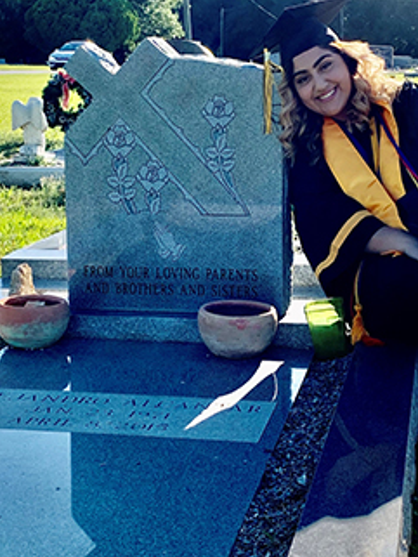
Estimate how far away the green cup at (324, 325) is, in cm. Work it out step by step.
Edge pixels: (320, 299), (333, 359)
Actual span ≈ 27.6 cm
Apparent span = √((333 - 320)² + (359 - 299)²) = 61 px
Focal length ≈ 810 px
Distance = focal length · actual span / apparent span = 810 · 27.6 / 61 = 366.5 cm
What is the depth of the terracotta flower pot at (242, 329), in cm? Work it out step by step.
Edge pixels: (197, 328), (277, 328)
Actual span ≈ 37.1 cm
Apparent span = 277 - 197 = 80 px
Distance = focal length · actual span / apparent span = 810 · 37.1 / 80 = 375.6 cm
